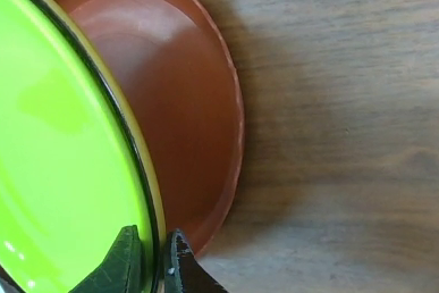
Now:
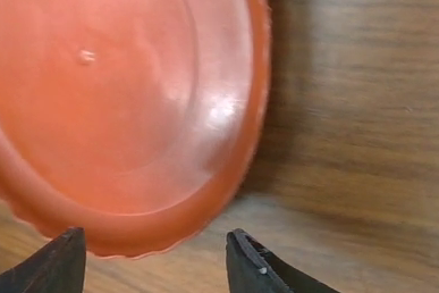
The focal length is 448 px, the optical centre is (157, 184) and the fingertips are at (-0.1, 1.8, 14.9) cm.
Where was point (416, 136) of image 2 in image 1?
[358, 148]
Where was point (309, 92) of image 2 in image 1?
[277, 129]
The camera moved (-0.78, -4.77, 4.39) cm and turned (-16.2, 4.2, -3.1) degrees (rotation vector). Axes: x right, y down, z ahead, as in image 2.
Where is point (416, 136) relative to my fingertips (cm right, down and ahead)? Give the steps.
Same point in image 1: (358, 148)
Lens distortion: small
With the camera's turn undone = (358, 148) rotated by (16.2, -4.2, 3.1) degrees = (336, 28)
Parallax in y = 28 - 136 = -108 px
Pixels from centre = 28 - 184 = -156 px
Depth = (focal length · move down - pixels from centre · move ahead) / parallax = (448 · (-4.77) - (-156) · 4.39) / (-108) = (-2136.96 - (-684.84)) / (-108) = -1452.12 / (-108) = 13.4 cm
Right of the camera = (x - centre x) · depth / focal length = (416 - 157) · 13.4 / 448 = 7.7 cm
Down from the camera = (y - centre y) · depth / focal length = (136 - 184) · 13.4 / 448 = -1.4 cm
Offset = (right, down, depth) - fingertips = (7.7, -1.4, 13.4) - (-0.1, 1.8, 14.9) = (7.8, -3.2, -1.5) cm
If I closed now, would that point be between the fingertips? no
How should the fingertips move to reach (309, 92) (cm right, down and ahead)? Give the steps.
Same point in image 1: (277, 129)
Lens distortion: small
With the camera's turn undone = (277, 129) rotated by (16.2, -4.2, 3.1) degrees = (257, 1)
Parallax in y = 1 - 92 = -91 px
Pixels from centre = 1 - 184 = -183 px
Depth = (focal length · move down - pixels from centre · move ahead) / parallax = (448 · (-4.77) - (-183) · 4.39) / (-91) = (-2136.96 - (-803.37)) / (-91) = -1333.59 / (-91) = 14.7 cm
Right of the camera = (x - centre x) · depth / focal length = (309 - 157) · 14.7 / 448 = 5.0 cm
Down from the camera = (y - centre y) · depth / focal length = (92 - 184) · 14.7 / 448 = -3.0 cm
Offset = (right, down, depth) - fingertips = (5.0, -3.0, 14.7) - (-0.1, 1.8, 14.9) = (5.1, -4.8, -0.2) cm
If I closed now, would that point be between the fingertips? no
